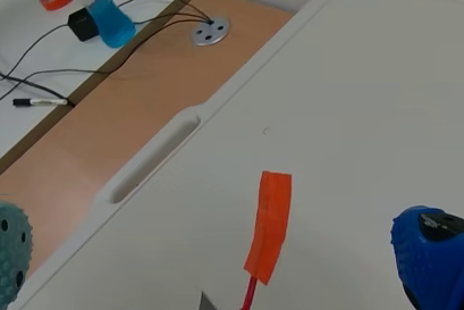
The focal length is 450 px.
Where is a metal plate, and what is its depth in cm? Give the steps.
Location: (207, 34)
Endpoints: (192, 40), (228, 24)
Size in pixels = sqrt((228 - 192)^2 + (40 - 24)^2) = 39 px
Real size: about 7.3 cm
Depth = focal length * real size / size in pixels = 450 * 7.3 / 39 = 84.2 cm
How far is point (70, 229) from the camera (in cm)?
67.6
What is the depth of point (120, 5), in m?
0.946
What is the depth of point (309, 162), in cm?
32.9
